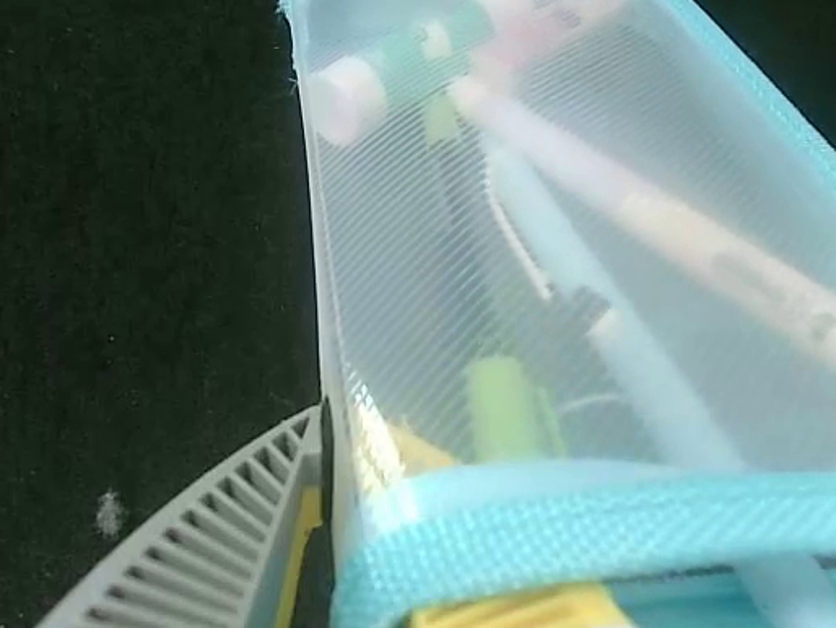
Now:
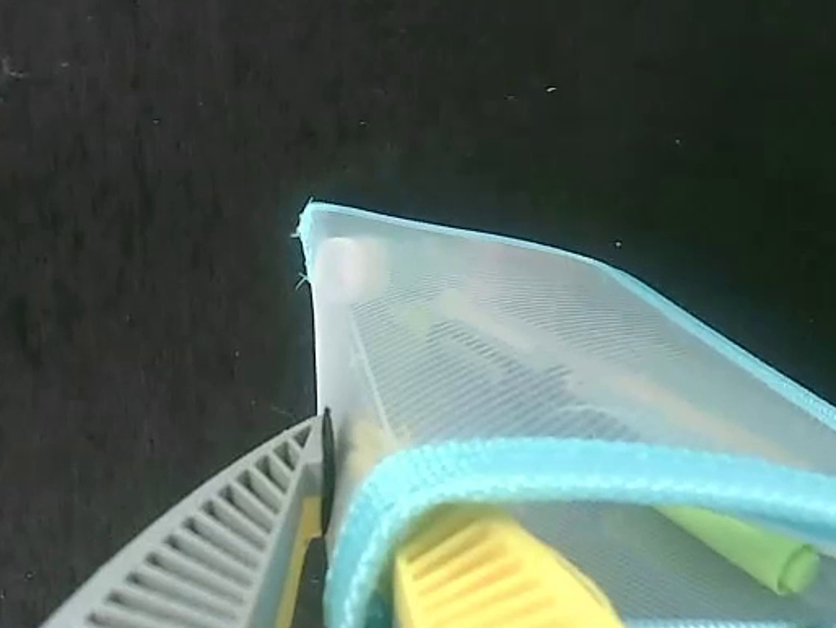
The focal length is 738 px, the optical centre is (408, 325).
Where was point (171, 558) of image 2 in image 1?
on the gripper
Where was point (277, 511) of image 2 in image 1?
on the gripper
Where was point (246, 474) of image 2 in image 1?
on the gripper
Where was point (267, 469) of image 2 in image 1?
on the gripper
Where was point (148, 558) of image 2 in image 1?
on the gripper
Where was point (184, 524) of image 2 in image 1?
on the gripper
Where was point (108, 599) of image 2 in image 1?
on the gripper
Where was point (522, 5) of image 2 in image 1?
out of view
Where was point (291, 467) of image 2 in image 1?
on the gripper
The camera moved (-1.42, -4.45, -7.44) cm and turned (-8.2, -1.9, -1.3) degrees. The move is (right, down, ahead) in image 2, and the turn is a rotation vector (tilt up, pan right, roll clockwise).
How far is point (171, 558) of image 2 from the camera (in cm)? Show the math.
Match in image 1: it moves with the camera, so can't triangulate
Depth ≈ 9.3 cm
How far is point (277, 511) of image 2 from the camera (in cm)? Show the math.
Match in image 1: it moves with the camera, so can't triangulate
Depth ≈ 10.7 cm
